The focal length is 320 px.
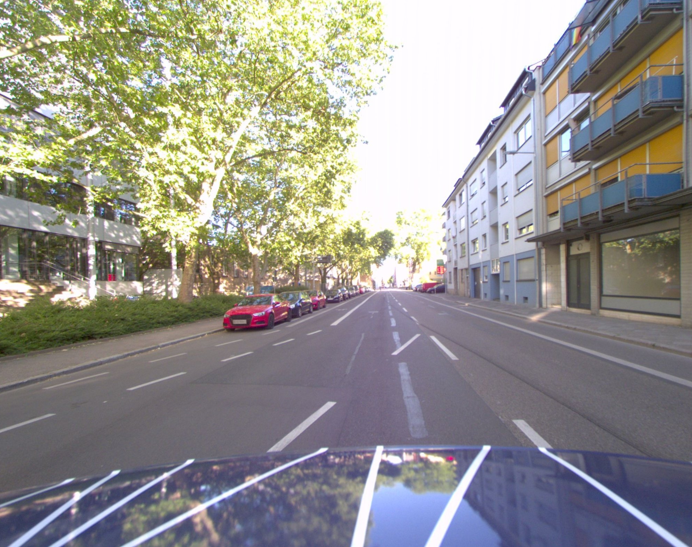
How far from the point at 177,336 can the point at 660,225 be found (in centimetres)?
1682

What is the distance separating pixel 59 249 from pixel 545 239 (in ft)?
122

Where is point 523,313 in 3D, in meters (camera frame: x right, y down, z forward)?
(9.13, 2.06, 15.03)

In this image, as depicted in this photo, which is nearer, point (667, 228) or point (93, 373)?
point (93, 373)

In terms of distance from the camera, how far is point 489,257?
25156 millimetres

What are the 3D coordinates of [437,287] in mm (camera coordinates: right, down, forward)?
(16088, 2535, 52556)

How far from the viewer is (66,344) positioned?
960cm

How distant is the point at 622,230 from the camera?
10503mm

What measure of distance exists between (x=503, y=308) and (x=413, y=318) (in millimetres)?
7462

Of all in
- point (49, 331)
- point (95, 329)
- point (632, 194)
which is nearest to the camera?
point (632, 194)

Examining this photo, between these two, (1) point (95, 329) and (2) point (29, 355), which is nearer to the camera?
(2) point (29, 355)

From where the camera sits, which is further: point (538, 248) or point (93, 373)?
point (538, 248)

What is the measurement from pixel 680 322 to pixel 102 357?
1630cm

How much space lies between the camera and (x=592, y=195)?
12.3 meters

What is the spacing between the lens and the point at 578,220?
36.1 feet

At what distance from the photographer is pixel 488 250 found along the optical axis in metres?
25.2

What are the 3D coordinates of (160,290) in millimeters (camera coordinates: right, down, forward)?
(-21223, 2136, 39651)

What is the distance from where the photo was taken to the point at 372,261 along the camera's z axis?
72.9m

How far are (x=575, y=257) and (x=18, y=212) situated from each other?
1208 inches

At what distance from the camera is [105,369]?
8.09 metres

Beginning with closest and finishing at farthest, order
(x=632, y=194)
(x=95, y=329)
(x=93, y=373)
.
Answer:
(x=93, y=373) → (x=632, y=194) → (x=95, y=329)

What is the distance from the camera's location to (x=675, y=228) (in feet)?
27.7

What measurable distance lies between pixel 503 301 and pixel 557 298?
21.8ft
